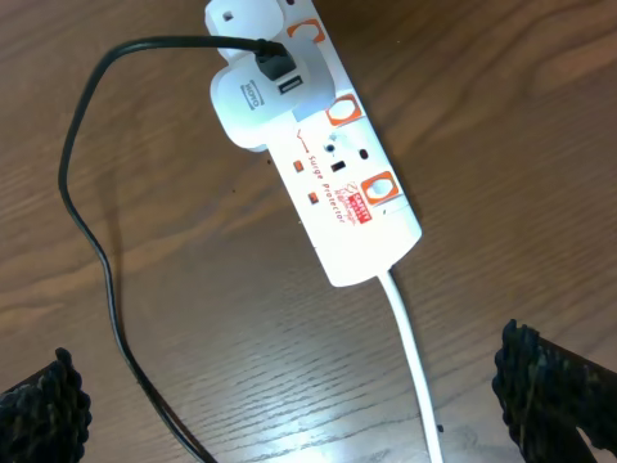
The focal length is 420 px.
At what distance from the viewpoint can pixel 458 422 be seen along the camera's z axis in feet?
0.930

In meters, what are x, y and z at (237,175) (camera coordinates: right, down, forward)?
(-0.051, -0.040, 0.293)

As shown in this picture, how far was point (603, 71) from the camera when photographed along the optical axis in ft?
0.885

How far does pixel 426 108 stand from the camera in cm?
28.0

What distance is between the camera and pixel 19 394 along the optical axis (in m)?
0.072

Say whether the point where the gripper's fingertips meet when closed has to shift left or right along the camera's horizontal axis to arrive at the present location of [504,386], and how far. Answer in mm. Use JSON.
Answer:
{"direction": "right", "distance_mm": 50}

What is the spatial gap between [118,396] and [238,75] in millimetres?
250

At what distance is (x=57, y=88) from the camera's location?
30.4cm

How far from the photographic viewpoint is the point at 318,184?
263mm

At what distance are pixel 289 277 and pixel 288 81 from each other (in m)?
0.130

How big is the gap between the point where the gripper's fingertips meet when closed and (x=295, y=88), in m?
0.178

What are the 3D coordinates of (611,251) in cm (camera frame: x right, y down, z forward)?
(18.8, 1.2, 27.2)

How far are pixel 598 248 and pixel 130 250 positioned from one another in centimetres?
31.5

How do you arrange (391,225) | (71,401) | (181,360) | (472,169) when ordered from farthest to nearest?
(181,360), (472,169), (391,225), (71,401)

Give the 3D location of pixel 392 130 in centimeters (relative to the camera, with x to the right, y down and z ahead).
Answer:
(5.6, -6.7, 28.3)

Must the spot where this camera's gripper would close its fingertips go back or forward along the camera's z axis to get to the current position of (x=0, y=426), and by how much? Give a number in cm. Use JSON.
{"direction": "back", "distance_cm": 3.0}

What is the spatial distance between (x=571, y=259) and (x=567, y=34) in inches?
5.55

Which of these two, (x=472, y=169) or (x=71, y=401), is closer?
(x=71, y=401)

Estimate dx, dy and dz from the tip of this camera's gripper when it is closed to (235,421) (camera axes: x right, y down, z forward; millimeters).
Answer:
(-45, 103, 203)

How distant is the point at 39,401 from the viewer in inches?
2.94

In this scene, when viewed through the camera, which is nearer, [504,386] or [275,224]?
[504,386]

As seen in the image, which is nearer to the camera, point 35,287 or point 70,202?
point 70,202

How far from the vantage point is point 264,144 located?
0.243m

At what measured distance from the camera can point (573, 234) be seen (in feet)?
0.899

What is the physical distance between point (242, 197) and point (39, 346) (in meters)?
0.202

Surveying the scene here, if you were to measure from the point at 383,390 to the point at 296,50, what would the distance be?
0.223 m

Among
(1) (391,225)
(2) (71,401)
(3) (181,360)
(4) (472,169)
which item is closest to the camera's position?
(2) (71,401)
